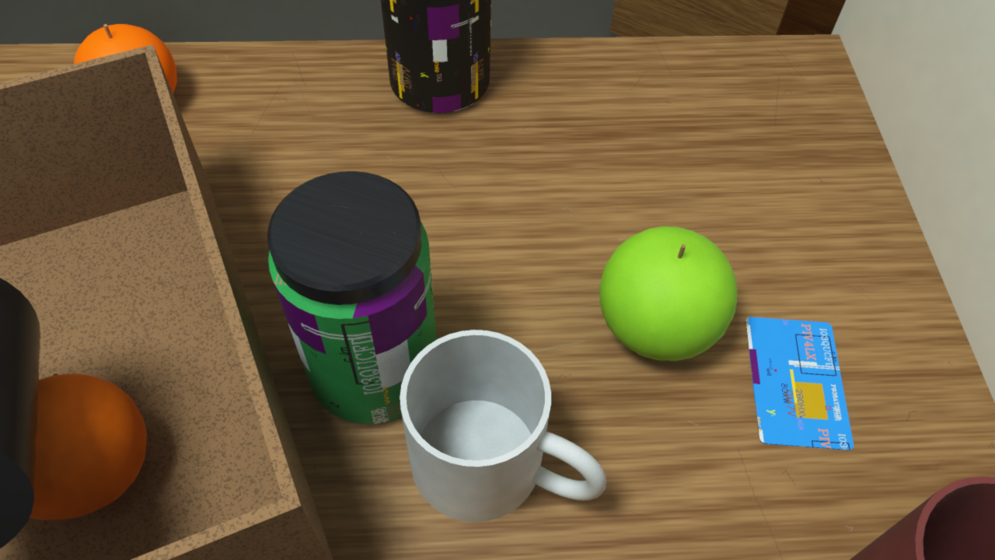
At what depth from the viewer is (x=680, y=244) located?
466 millimetres

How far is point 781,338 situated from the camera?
51.7 cm

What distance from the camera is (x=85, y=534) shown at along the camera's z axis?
1.433 feet

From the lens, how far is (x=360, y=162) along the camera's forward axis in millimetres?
594

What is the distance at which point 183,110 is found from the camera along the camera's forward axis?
0.620 metres

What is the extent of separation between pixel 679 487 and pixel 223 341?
28.3cm

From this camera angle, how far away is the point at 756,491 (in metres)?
0.461

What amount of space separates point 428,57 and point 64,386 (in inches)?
12.28

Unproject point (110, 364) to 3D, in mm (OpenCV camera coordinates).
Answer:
(-231, 50, 494)

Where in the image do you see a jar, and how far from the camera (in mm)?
(354, 288), 367 mm

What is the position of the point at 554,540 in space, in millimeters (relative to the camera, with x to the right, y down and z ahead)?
(31, 140, 443)

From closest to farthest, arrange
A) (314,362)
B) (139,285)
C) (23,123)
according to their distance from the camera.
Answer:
(314,362), (23,123), (139,285)

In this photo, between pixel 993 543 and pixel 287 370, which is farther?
pixel 287 370

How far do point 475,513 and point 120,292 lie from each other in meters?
0.268

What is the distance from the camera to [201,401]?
0.482 meters

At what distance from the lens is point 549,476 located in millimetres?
439

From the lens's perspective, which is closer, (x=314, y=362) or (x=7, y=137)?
(x=314, y=362)

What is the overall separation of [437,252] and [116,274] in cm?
20.6
